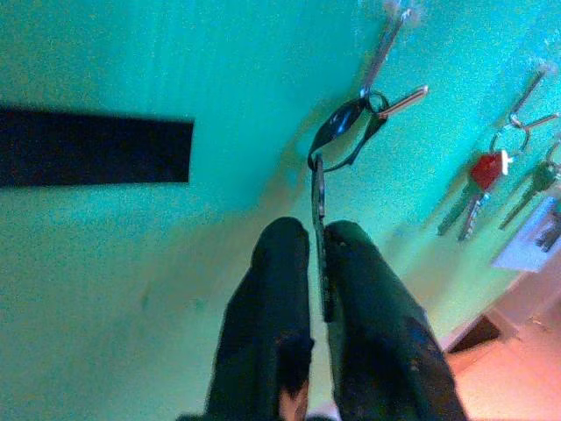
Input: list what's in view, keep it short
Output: gripper fingers, keys, hooks, black strap, dark rectangular strip, teal surface
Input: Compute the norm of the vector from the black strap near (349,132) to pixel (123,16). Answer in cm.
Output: 6.6 centimeters
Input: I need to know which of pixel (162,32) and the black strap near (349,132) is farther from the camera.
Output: the black strap near (349,132)
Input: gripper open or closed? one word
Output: Closed
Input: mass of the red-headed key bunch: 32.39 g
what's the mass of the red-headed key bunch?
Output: 32.39 g
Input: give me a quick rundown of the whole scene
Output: Dark gripper fingers point at a teal surface with metal hooks on it. A looped black strap or lanyard hangs near the fingertips, and keys with red and green heads hang on the right. A black rectangular strip sits on the left side.
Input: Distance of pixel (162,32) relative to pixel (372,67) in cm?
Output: 5.5 centimeters
